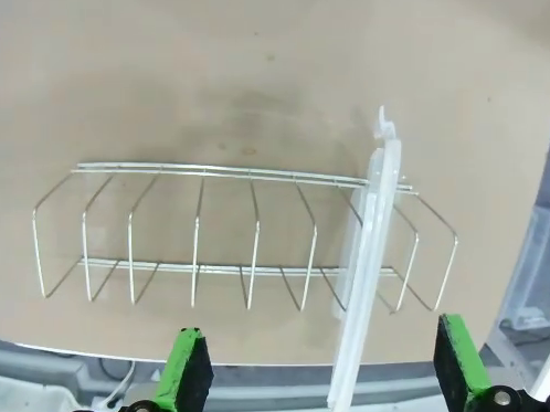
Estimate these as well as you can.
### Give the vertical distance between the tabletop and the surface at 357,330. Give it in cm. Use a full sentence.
Measured up from the tabletop, the surface at 357,330 is at 15.7 cm.

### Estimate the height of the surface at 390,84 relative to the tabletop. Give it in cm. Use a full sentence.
The surface at 390,84 is 0.0 cm above the tabletop.

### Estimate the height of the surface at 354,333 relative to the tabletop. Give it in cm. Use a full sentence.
Relative to the tabletop, the height of the surface at 354,333 is 15.6 cm.

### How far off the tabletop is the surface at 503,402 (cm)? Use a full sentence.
Relative to the tabletop, the height of the surface at 503,402 is 27.7 cm.

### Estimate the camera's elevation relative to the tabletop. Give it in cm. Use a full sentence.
The camera is 33.1 cm above the tabletop.

